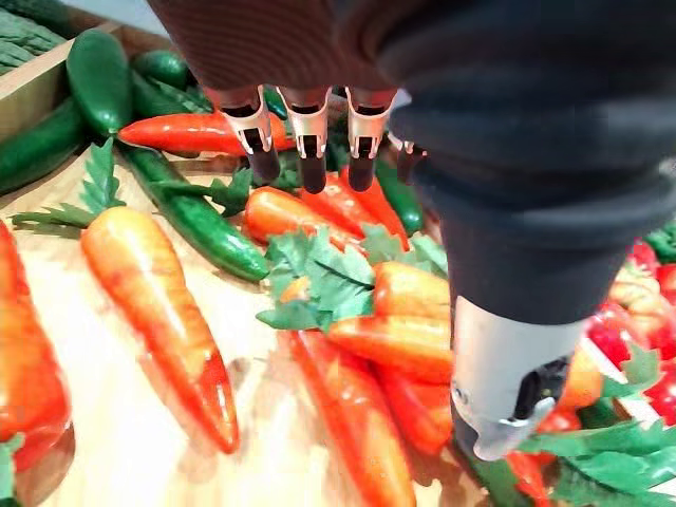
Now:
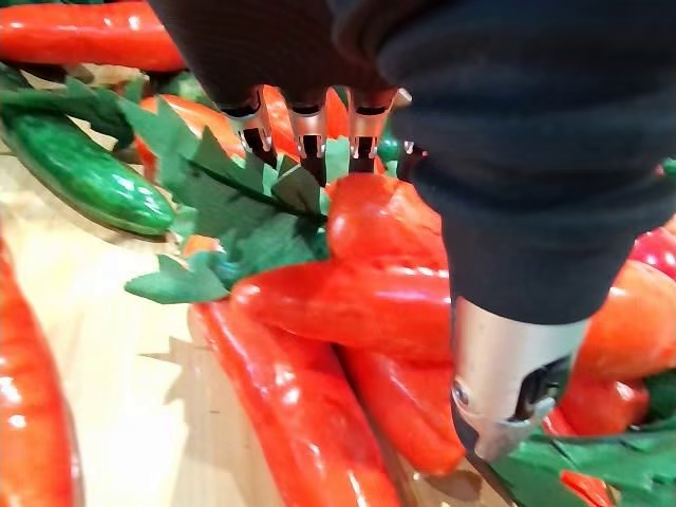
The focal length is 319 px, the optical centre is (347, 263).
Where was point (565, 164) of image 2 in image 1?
on the gripper
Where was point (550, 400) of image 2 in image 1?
on the gripper
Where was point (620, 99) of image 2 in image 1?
on the gripper
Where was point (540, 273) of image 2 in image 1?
on the gripper
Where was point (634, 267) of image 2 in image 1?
hidden
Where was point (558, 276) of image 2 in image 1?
on the gripper
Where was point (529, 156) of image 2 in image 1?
on the gripper
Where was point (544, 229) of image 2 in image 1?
on the gripper
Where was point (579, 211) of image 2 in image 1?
on the gripper
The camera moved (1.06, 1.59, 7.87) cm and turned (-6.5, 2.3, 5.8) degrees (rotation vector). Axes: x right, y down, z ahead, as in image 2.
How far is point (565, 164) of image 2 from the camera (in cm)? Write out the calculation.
Match in image 1: it moves with the camera, so can't triangulate
Estimated depth ≈ 4.5 cm
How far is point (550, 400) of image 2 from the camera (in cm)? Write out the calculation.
Match in image 1: it moves with the camera, so can't triangulate
Estimated depth ≈ 6.9 cm
